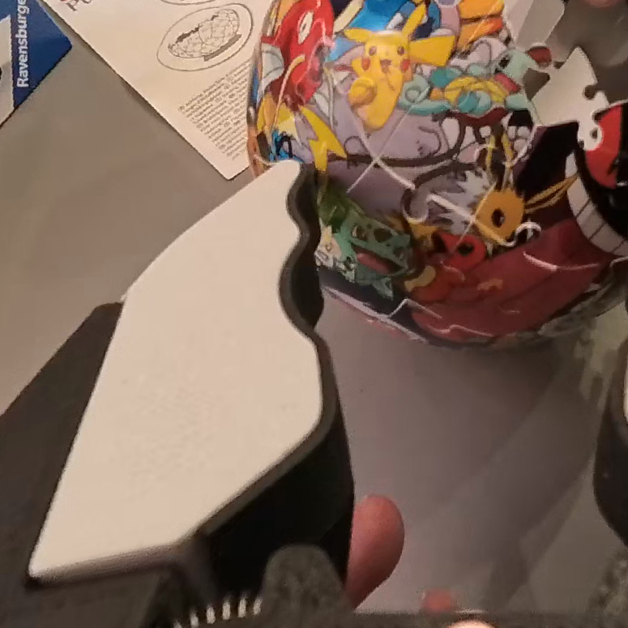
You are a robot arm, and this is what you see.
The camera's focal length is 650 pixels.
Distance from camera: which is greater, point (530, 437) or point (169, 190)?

Point (169, 190).

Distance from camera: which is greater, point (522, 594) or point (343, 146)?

Point (522, 594).

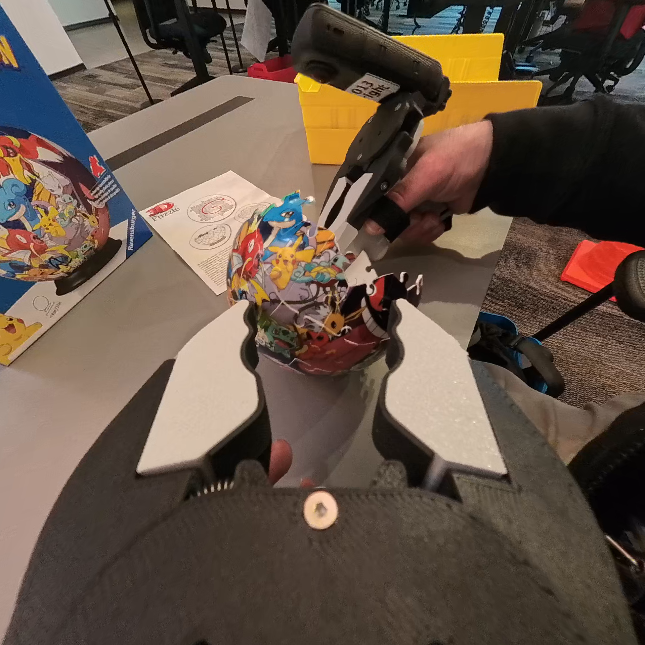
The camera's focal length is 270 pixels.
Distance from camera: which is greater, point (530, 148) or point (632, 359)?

Point (632, 359).

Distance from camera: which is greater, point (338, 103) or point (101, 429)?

Point (338, 103).

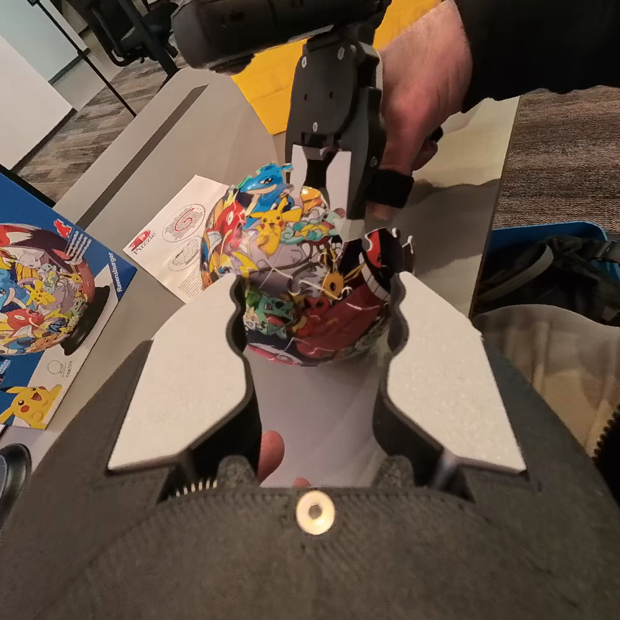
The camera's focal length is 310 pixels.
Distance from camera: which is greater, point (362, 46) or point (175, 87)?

Point (175, 87).

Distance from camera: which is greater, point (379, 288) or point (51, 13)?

Point (51, 13).

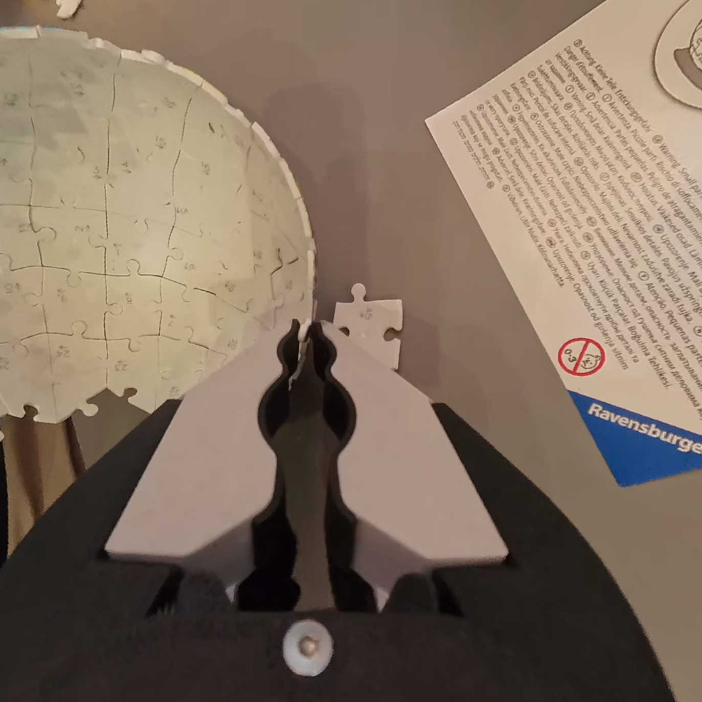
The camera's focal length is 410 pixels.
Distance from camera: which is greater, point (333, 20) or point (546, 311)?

Point (333, 20).

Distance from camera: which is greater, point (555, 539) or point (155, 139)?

Point (155, 139).

